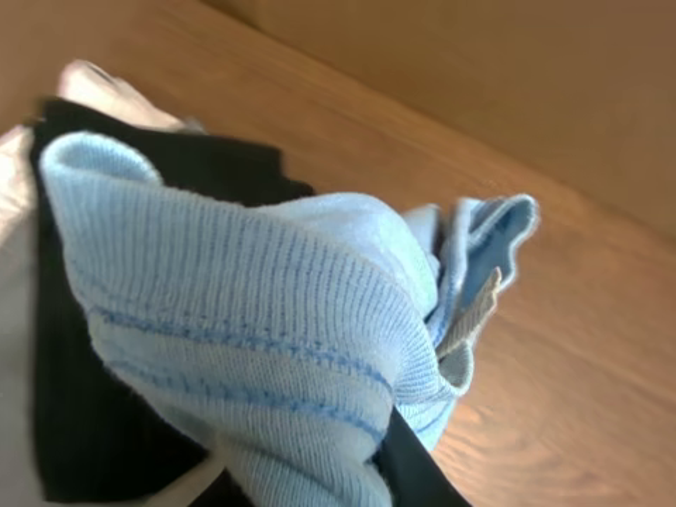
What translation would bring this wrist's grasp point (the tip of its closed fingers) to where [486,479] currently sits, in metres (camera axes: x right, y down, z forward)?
(0.118, 0.144, 0.262)

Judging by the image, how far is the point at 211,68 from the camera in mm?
468

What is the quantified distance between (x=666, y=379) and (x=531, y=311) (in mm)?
135

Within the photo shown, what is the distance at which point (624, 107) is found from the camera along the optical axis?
36.2 cm

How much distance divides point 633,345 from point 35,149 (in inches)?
21.22

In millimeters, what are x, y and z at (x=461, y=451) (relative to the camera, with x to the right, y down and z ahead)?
(98, 158, 362)

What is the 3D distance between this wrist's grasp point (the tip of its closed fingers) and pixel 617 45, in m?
0.354

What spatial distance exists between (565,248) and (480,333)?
0.427 ft

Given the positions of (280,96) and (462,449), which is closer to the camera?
(462,449)

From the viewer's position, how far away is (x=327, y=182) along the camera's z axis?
437 mm

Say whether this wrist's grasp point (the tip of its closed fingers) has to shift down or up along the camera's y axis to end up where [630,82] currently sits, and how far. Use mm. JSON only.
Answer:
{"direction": "up", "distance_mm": 163}

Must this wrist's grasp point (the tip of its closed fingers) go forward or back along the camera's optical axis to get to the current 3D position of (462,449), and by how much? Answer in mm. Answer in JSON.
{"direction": "forward", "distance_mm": 268}

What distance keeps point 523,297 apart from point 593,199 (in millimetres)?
139

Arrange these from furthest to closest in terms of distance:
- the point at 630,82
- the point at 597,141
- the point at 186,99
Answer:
the point at 186,99 → the point at 597,141 → the point at 630,82

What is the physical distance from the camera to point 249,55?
1.578ft

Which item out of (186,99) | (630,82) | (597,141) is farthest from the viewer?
(186,99)

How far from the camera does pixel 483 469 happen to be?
1.178 feet

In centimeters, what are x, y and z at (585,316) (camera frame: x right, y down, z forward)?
(22.9, 5.8, 42.2)

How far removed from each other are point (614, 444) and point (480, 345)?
136 mm

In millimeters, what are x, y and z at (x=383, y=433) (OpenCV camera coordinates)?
(8, 30, 76)

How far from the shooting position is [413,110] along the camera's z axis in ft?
1.578

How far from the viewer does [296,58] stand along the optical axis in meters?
0.488

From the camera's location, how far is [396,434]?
75mm

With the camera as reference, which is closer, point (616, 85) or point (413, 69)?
point (616, 85)

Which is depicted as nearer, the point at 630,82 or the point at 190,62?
the point at 630,82

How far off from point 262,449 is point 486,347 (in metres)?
0.361

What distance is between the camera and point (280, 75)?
0.477 meters
